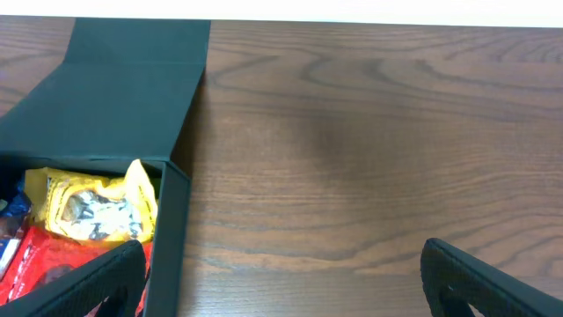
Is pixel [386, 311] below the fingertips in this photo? yes
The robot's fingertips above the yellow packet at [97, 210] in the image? no
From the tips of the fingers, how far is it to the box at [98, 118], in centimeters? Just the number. 30.4
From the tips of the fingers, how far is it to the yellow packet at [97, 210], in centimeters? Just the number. 26.4
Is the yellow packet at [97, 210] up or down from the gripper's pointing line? down
